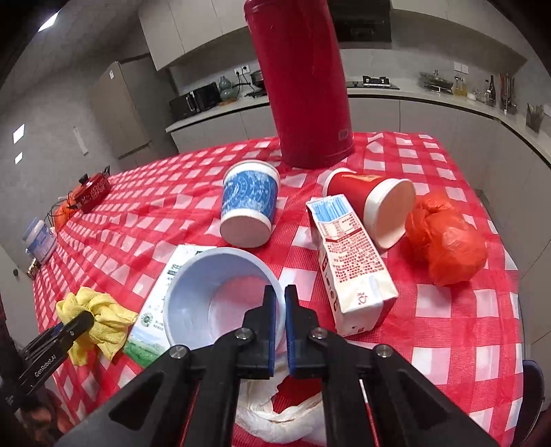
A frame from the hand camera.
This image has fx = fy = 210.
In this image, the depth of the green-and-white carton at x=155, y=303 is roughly 15.9 centimeters.
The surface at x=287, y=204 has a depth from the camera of 26.8 centimeters.
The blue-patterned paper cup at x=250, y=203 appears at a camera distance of 20.2 centimeters.
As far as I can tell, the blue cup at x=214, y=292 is 14.4 centimeters from the camera.
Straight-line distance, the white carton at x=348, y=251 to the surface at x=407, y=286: 7.2 centimeters.
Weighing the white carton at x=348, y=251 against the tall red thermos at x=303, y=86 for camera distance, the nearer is the white carton.
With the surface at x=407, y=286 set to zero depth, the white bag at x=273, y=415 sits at -4.5 centimeters.
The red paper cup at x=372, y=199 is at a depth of 15.4 centimeters.
